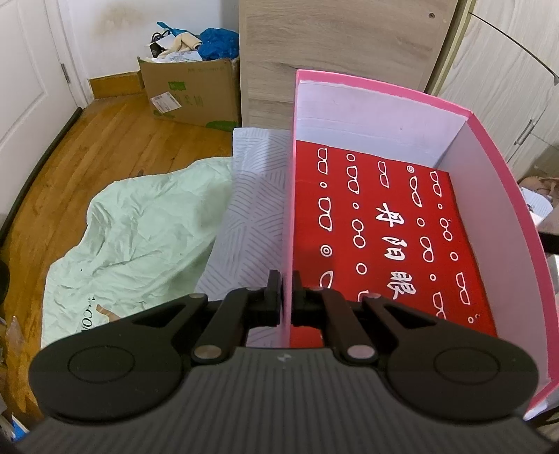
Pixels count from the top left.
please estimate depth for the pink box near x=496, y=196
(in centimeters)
18.7
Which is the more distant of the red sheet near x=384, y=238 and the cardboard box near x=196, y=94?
cardboard box
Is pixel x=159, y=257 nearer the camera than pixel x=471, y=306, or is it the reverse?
pixel x=471, y=306
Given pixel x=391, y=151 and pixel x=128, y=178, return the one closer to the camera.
pixel x=391, y=151
